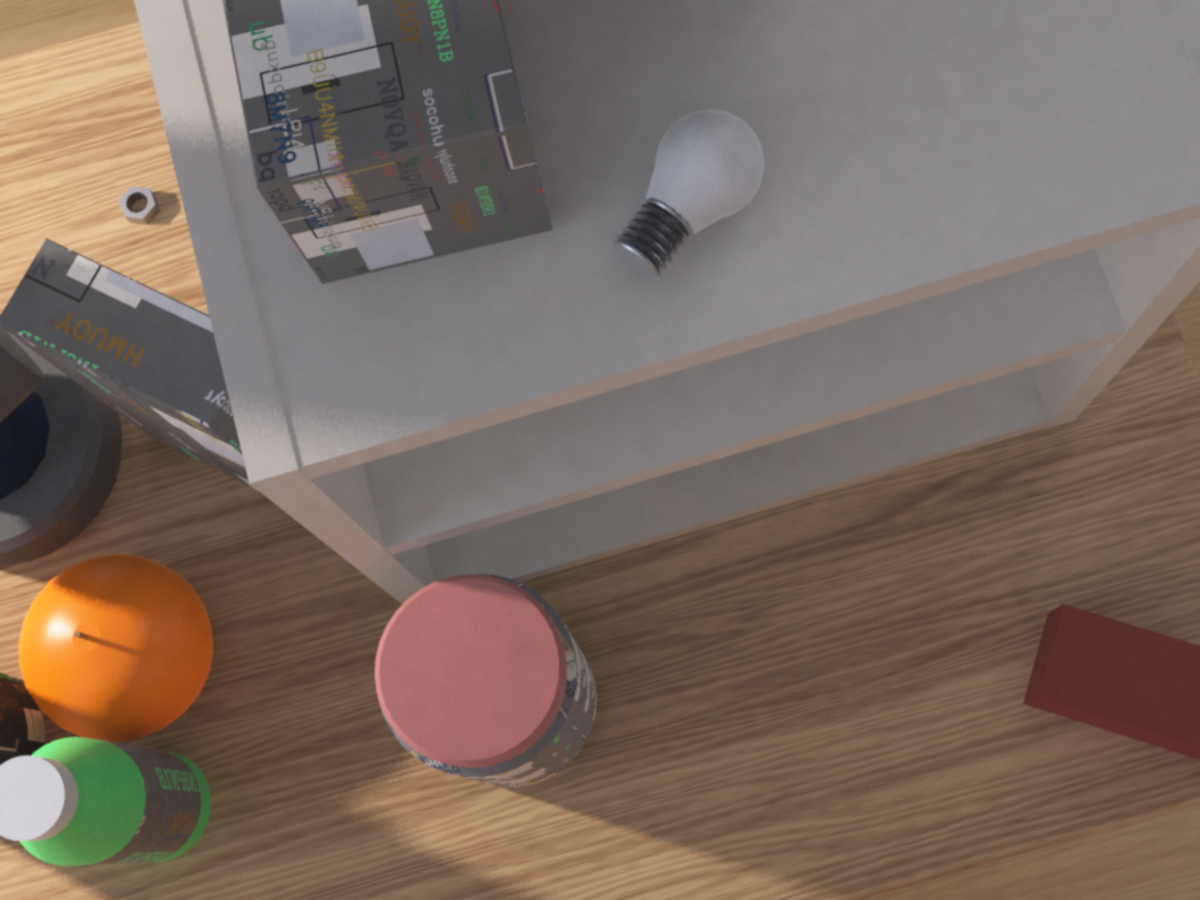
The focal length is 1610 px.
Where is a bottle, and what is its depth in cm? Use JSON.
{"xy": [103, 803], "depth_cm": 60.9}
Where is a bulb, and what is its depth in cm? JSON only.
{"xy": [692, 187], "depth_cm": 45.2}
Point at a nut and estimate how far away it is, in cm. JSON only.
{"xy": [135, 196], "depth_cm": 79.1}
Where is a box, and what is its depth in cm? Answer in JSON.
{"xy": [130, 352], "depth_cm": 58.5}
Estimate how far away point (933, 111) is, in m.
0.481
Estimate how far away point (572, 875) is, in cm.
70.8
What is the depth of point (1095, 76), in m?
0.481
